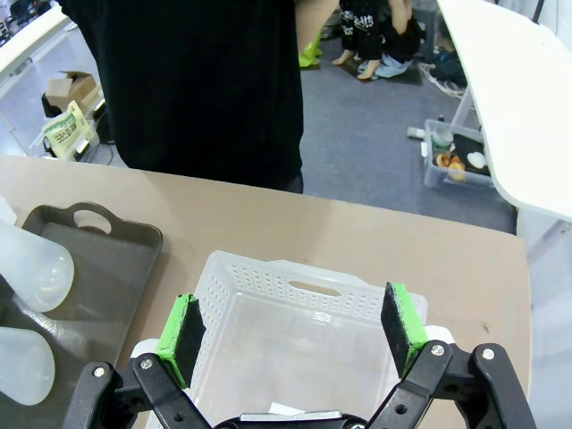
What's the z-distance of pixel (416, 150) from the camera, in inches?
66.0 in

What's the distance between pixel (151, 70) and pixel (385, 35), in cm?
207.7 cm

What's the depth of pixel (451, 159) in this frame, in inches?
57.0 in

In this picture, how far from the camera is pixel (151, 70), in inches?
13.7 in

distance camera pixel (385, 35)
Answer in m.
1.895 m

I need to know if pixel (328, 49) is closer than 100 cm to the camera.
nope

